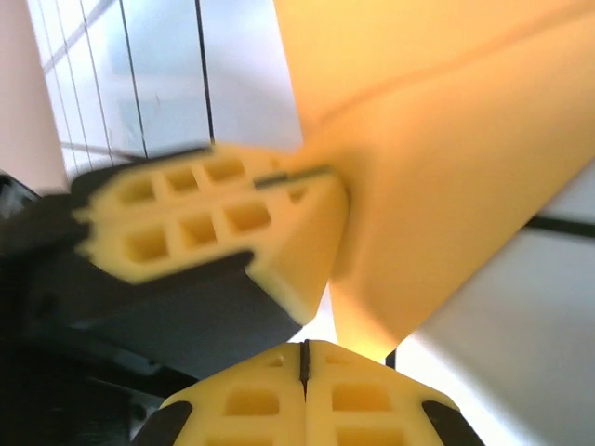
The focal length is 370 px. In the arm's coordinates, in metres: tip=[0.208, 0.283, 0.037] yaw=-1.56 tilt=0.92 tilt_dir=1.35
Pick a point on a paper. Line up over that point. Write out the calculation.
Paper: pixel (446, 139)
Going straight down, the gripper lands at: (377, 324)
Gap right in the picture ≈ 0.019 m
Gap up in the picture ≈ 0.055 m
Picture right, in the arm's axes = (cos(yaw), sin(yaw)) = (cos(-1.56), sin(-1.56)) = (0.011, -1.000)
Picture up, in the arm's axes = (-sin(yaw), cos(yaw)) = (1.000, 0.011)
Move = gap right · picture right + gap up · picture up = 0.019 · (0.011, -1.000) + 0.055 · (1.000, 0.011) = (0.055, -0.018) m
Goal = tip + move = (0.208, 0.283) + (0.055, -0.018) = (0.263, 0.265) m
Distance to move = √(0.055² + (-0.018)²) = 0.058 m
Already lined up (within 0.02 m)? 0.058 ≥ 0.02, so no
